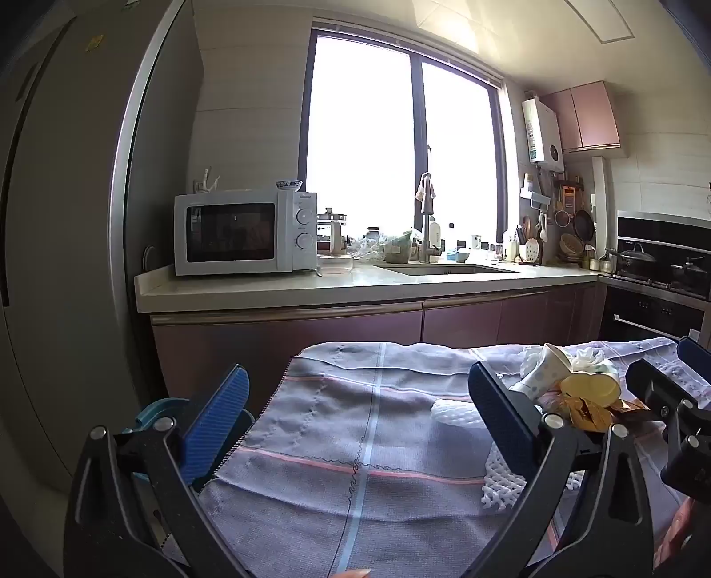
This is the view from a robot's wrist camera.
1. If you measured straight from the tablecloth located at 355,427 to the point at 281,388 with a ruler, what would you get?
Approx. 12.6cm
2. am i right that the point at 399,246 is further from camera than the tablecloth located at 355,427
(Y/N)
Y
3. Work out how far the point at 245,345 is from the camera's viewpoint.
Approx. 59.8cm
